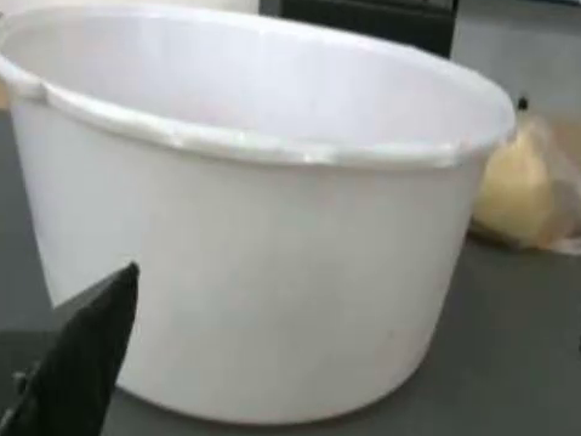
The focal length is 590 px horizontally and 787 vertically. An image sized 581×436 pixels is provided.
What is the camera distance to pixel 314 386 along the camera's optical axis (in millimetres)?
213

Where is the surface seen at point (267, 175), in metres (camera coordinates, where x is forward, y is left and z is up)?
(0.172, 0.006, 0.009)

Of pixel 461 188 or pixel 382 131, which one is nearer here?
pixel 461 188

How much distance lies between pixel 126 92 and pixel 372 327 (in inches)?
7.54

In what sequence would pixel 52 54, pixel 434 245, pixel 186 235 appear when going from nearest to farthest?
pixel 186 235 < pixel 434 245 < pixel 52 54

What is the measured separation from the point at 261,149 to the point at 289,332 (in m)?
0.05

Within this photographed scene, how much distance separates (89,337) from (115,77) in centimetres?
24.6

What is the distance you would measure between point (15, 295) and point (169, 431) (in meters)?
0.11

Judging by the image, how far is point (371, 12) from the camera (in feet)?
2.05

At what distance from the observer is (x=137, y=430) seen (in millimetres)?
211

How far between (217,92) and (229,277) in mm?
194

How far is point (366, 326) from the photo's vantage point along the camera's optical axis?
0.684 ft

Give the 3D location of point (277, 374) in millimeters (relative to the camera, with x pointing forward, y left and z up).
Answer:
(206, 4, -42)

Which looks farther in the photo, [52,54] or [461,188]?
[52,54]

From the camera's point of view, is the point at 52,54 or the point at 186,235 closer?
the point at 186,235

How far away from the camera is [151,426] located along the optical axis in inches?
8.43

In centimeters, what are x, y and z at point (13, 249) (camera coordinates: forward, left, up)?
(30.7, 14.2, -1.3)

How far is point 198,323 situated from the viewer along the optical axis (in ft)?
0.65

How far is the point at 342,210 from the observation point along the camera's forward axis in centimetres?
18.2

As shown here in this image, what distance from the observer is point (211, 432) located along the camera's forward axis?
0.21m

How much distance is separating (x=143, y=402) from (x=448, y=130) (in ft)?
0.59

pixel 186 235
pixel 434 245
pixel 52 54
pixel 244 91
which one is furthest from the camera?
pixel 244 91

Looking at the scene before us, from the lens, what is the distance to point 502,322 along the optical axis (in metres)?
0.31
